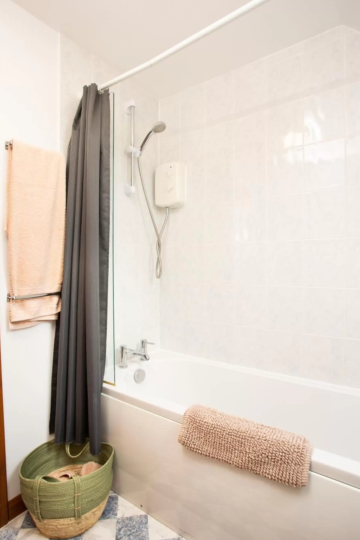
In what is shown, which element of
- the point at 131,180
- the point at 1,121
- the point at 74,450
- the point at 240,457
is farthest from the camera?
the point at 131,180

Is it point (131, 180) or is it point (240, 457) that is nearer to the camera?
point (240, 457)

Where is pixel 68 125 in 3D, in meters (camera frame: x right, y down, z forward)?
(-0.63, -0.81, 1.68)

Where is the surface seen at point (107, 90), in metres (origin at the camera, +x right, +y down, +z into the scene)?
(-0.39, -0.96, 1.61)

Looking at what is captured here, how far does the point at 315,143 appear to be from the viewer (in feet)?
5.50

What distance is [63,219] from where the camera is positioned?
5.26 ft

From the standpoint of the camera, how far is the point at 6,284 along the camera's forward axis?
4.63 feet

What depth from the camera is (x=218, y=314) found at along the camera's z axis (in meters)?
2.04

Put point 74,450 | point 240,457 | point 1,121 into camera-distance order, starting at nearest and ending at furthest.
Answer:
1. point 240,457
2. point 1,121
3. point 74,450

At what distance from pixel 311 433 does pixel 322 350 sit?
443 mm

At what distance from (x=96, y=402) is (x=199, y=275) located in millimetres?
1049

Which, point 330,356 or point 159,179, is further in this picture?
point 159,179

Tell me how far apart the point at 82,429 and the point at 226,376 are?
906 millimetres

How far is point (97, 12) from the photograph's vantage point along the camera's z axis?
1.50 meters

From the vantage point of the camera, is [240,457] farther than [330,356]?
No

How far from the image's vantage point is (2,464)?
1385 mm

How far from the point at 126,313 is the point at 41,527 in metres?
1.16

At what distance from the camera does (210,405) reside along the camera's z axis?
1940mm

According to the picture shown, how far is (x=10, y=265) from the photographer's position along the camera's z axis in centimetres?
139

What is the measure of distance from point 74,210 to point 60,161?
0.27 meters

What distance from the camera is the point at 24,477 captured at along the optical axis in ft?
4.50

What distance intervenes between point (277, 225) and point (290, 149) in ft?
1.43

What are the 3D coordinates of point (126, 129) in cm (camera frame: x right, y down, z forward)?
(-36, -93, 199)
